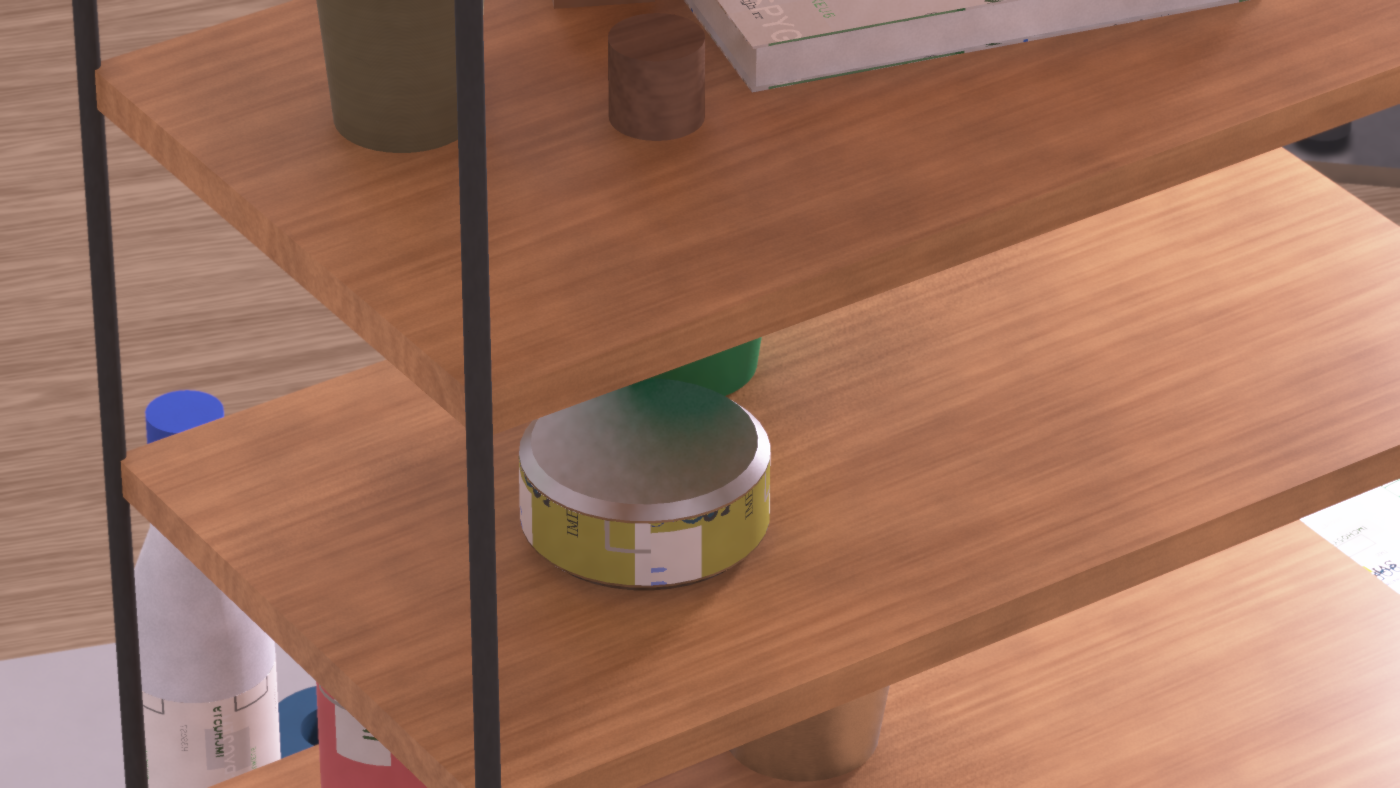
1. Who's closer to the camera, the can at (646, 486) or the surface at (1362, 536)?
the can at (646, 486)
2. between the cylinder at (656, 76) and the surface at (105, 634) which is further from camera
the surface at (105, 634)
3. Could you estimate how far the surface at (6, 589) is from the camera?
about 3.83 meters
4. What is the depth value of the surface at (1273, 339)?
about 2.07 meters
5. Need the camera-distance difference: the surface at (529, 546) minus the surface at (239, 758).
about -0.31 meters
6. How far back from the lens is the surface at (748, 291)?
about 1.80 meters
